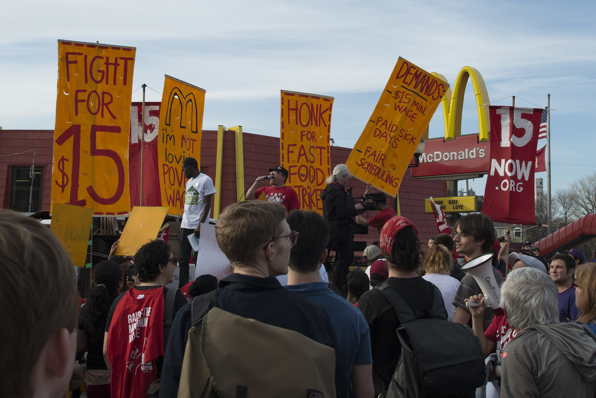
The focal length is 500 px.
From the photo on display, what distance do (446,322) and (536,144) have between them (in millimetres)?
10042

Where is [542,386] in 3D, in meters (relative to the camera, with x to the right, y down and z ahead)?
(1.17, 0.89, 2.40)

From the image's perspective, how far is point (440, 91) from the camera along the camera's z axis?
8.70 m

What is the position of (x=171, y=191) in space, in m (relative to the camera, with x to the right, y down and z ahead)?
(-2.12, -0.12, 8.43)

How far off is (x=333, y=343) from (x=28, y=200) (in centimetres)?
1912

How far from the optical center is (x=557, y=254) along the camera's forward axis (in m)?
5.18

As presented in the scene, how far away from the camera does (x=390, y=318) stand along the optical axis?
2640mm

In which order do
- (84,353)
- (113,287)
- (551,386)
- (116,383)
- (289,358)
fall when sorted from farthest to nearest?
(84,353)
(113,287)
(116,383)
(551,386)
(289,358)

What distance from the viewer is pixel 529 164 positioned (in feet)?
37.7

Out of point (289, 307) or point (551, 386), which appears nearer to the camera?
point (289, 307)

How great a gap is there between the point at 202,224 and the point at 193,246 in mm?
2094

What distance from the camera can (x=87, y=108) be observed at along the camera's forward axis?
7255mm

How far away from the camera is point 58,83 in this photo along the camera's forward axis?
7.22 m

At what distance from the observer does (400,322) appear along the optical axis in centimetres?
262

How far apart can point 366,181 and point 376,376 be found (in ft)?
18.0

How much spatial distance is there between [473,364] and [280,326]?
118cm

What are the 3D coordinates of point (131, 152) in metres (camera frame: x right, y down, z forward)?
(-4.78, -1.32, 14.44)

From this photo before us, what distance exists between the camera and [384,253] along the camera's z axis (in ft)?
9.53

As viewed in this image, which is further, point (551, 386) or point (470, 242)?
point (470, 242)

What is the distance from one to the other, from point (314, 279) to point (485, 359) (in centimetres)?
123

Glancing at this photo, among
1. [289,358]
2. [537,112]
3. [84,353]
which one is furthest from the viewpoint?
[537,112]

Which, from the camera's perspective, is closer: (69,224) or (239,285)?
(239,285)

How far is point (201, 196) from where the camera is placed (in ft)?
23.2
